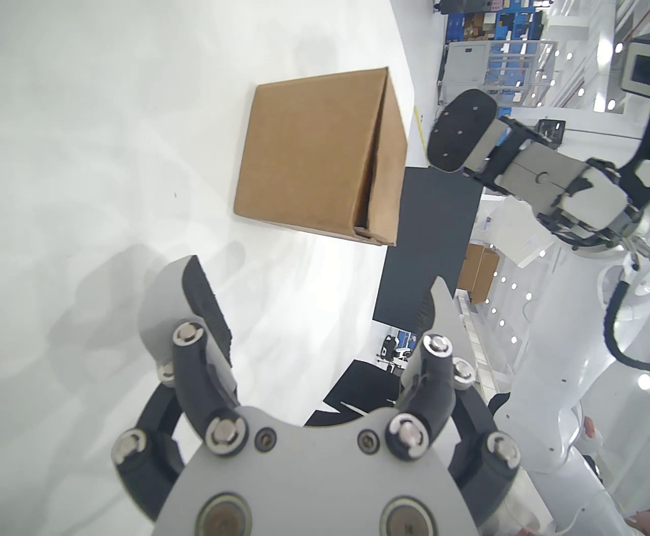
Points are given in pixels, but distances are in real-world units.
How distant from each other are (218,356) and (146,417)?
0.03 metres

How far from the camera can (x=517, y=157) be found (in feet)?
0.58

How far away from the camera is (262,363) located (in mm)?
221

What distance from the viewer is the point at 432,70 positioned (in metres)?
4.01

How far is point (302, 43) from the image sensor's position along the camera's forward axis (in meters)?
0.18

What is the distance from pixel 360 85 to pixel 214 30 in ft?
0.27

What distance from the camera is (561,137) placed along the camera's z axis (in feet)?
16.60

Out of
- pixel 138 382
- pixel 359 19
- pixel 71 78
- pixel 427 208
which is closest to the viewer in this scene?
pixel 71 78

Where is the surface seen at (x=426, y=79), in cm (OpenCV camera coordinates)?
(172.8, -304.4, 367.3)

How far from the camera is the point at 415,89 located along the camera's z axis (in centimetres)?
320.3

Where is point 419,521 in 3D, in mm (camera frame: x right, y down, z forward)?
(21, 52, 46)

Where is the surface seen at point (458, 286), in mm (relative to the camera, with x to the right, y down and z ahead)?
(637, 65, 1078)

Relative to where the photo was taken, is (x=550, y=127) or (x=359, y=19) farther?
(x=550, y=127)

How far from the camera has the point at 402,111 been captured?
44.9 centimetres

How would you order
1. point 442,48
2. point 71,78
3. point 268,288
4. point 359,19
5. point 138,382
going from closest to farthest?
point 71,78, point 138,382, point 268,288, point 359,19, point 442,48

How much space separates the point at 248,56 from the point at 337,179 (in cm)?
10.0

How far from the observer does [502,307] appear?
621.6 centimetres

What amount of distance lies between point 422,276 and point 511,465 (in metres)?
1.10

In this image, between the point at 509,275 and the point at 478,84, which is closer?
the point at 478,84

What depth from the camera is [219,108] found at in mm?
130

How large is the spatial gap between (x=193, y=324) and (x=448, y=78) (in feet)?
21.43

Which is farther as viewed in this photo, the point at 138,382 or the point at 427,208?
the point at 427,208

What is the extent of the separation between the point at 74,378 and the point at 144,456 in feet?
0.21
